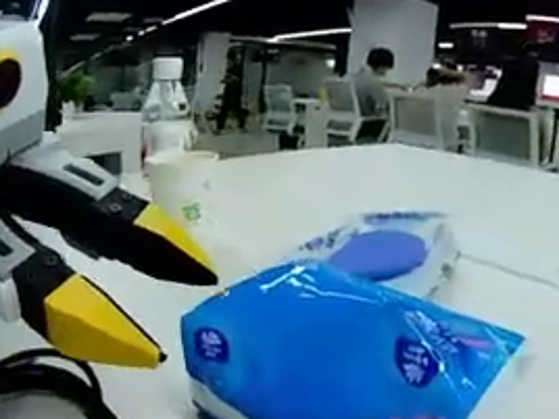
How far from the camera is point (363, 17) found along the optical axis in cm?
502.9

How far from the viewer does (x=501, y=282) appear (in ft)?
1.090

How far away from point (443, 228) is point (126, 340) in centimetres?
31.2

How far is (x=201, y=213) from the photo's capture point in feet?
1.344

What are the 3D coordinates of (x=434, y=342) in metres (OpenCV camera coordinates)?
(0.053, 0.047, 0.144)

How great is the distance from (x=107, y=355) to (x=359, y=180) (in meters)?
0.612

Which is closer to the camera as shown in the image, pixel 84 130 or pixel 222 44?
pixel 84 130

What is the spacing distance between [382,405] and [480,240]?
339mm

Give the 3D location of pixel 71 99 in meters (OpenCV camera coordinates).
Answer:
(-1.528, -0.754, 2.825)

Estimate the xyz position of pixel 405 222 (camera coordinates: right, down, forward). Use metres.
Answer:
(0.125, 0.012, 0.424)

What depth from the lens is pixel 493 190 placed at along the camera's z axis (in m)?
0.657

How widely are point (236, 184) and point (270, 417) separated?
21.55 inches

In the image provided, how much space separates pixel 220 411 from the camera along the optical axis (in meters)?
0.188

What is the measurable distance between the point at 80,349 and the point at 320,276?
10.6 cm

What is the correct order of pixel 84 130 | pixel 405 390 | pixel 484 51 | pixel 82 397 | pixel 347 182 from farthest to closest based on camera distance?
1. pixel 484 51
2. pixel 84 130
3. pixel 347 182
4. pixel 82 397
5. pixel 405 390

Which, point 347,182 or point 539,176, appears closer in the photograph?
point 347,182

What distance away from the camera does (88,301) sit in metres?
0.165

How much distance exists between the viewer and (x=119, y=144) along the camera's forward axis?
6.780 ft

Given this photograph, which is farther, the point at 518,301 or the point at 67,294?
the point at 518,301

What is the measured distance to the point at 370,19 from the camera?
197.27 inches

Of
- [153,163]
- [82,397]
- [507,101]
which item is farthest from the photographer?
[507,101]

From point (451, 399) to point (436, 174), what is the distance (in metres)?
0.710

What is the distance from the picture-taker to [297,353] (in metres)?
0.168
